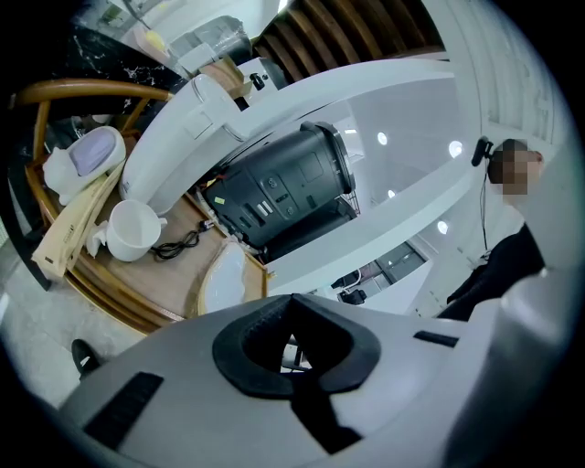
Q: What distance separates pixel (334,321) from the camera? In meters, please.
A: 0.066 m
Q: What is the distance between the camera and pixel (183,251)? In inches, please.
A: 10.7 in
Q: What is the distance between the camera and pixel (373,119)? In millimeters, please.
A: 3377 mm
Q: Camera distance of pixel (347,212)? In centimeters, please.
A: 120.5 cm
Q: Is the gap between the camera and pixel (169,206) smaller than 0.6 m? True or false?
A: True
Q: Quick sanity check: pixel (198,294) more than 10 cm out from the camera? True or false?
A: True
